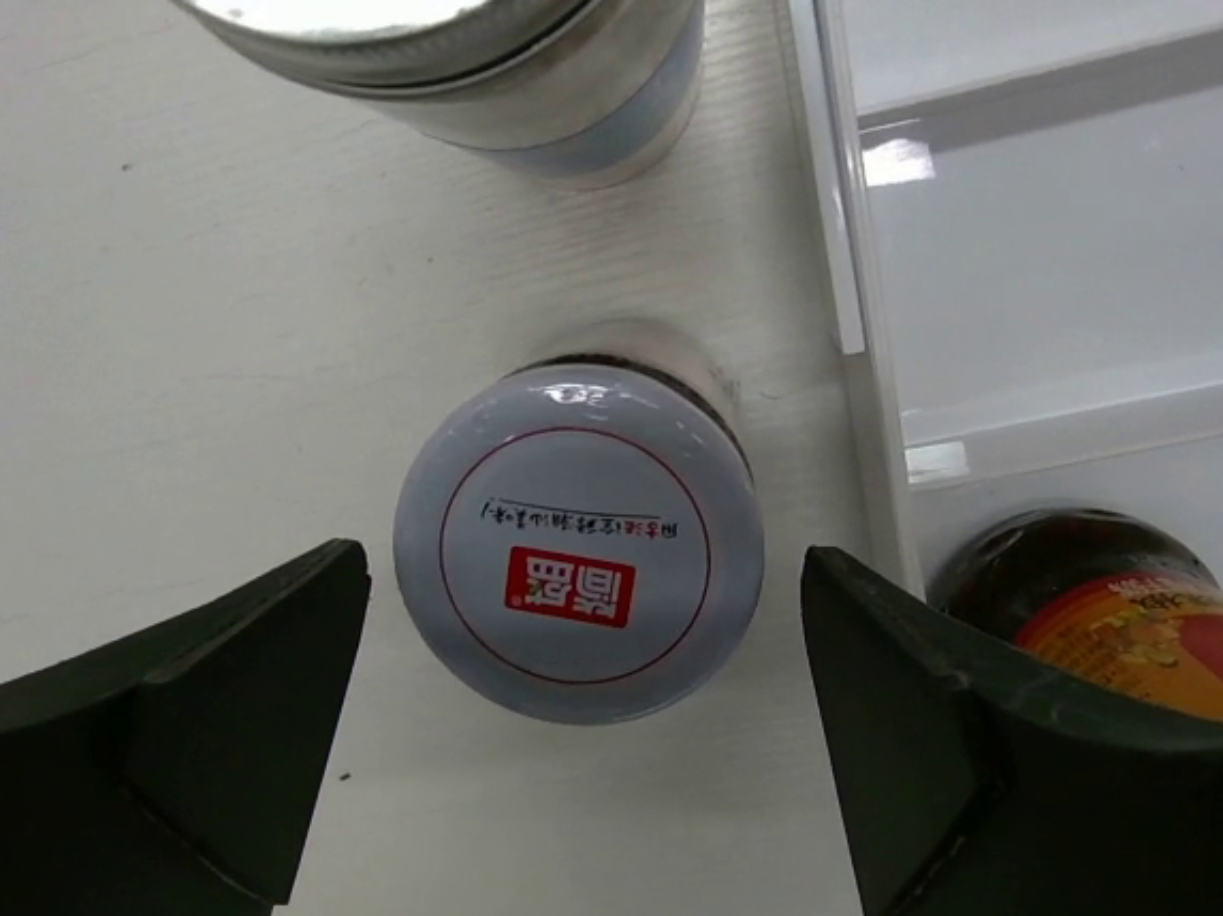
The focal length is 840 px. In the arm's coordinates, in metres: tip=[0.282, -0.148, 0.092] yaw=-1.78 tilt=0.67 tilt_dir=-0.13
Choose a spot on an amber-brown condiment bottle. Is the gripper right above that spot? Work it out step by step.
Amber-brown condiment bottle: at (1091, 590)
Where the gripper would land: (579, 563)
Error right in the picture ≈ 0.104 m
Error up in the picture ≈ -0.013 m
Picture right, in the arm's axes = (cos(yaw), sin(yaw)) = (cos(-1.78), sin(-1.78)) = (-0.208, -0.978)
Picture up, in the arm's axes = (-sin(yaw), cos(yaw)) = (0.978, -0.208)
Move = error right × picture right + error up × picture up = 0.104 × (-0.208, -0.978) + (-0.013) × (0.978, -0.208) = (-0.034, -0.099) m
New position = tip + move = (0.282, -0.148) + (-0.034, -0.099) = (0.248, -0.247) m
Distance to move = √((-0.034)² + (-0.099)²) = 0.105 m
Lined up (within 0.02 m)? 0.105 ≥ 0.02, so no
